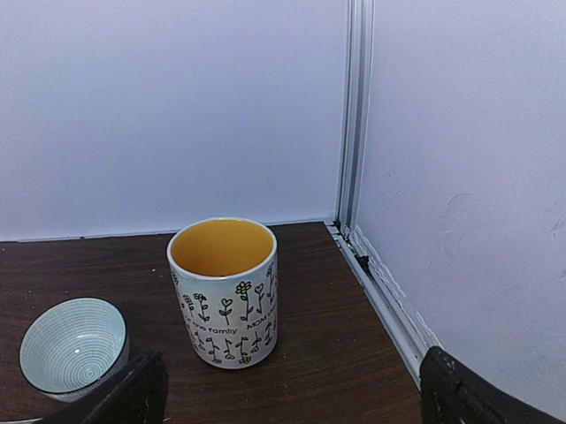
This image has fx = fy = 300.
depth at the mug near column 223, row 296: 202 mm
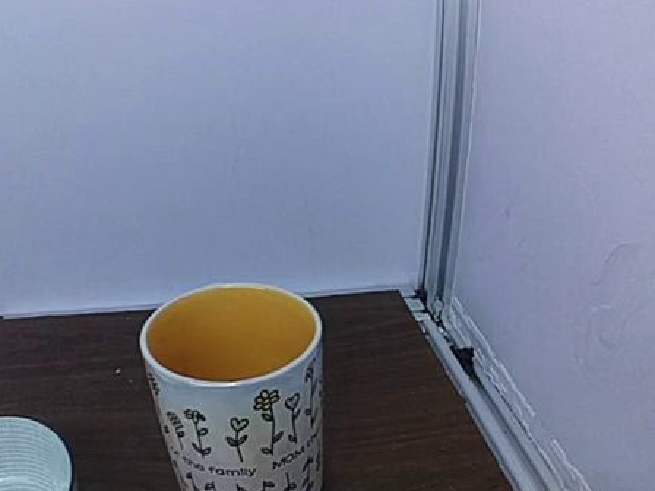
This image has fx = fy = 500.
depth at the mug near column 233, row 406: 198 mm
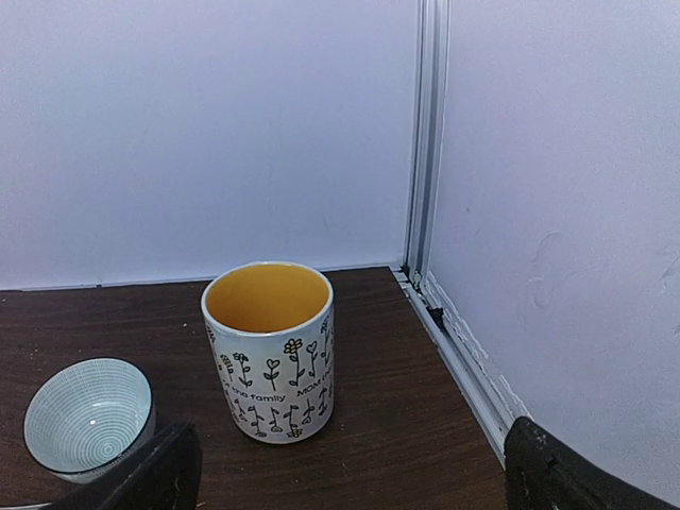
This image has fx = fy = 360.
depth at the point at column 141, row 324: 374 mm
